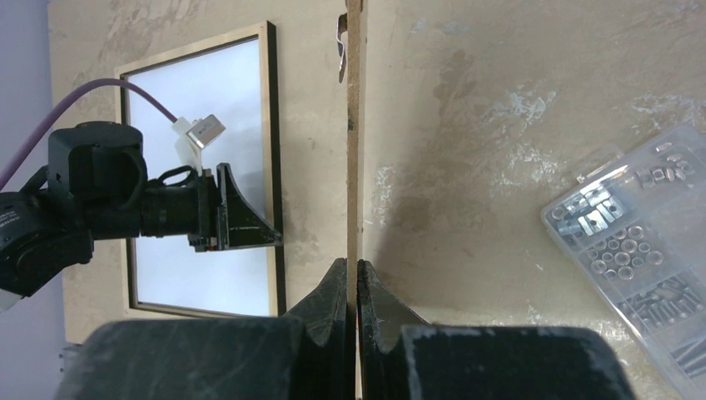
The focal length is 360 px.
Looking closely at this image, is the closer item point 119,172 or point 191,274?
point 119,172

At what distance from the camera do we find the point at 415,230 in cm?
42.8

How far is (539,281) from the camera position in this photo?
14.78 inches

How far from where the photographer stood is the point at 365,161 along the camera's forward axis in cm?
45.3

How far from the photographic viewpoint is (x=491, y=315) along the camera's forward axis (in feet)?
1.285

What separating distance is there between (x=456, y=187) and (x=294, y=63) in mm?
277

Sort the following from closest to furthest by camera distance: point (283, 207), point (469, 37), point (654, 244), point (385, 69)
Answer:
point (654, 244)
point (469, 37)
point (385, 69)
point (283, 207)

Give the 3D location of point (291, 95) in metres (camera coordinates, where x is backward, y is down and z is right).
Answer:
(-0.496, -0.151, -0.093)

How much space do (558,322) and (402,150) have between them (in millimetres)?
249

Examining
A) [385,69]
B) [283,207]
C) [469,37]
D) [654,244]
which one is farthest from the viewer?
[283,207]

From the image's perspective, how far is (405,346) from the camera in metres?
0.034

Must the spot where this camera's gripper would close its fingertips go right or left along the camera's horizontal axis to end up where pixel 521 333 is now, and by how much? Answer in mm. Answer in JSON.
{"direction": "right", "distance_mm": 17}

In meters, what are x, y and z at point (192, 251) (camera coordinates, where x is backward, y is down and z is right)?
(-0.578, 0.074, -0.268)

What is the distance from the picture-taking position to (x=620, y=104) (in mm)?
342

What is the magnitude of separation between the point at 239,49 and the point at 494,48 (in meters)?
0.358

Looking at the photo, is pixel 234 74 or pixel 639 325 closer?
pixel 639 325

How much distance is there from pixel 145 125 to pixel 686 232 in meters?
0.747

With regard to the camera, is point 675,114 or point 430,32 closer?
point 675,114

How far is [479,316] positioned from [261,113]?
1.263 feet

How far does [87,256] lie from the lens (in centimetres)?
33.8

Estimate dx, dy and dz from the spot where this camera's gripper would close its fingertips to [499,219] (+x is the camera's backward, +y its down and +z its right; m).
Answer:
(-0.241, -0.011, 0.153)

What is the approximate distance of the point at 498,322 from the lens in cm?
39.3

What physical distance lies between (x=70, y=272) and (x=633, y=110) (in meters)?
0.965

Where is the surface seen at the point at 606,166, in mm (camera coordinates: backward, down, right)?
(-348, -38, 240)

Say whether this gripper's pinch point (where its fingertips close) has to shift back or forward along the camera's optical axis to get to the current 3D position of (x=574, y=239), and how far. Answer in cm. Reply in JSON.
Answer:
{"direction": "forward", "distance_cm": 20.4}

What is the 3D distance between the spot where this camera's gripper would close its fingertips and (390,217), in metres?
0.296

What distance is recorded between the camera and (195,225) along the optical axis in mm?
400
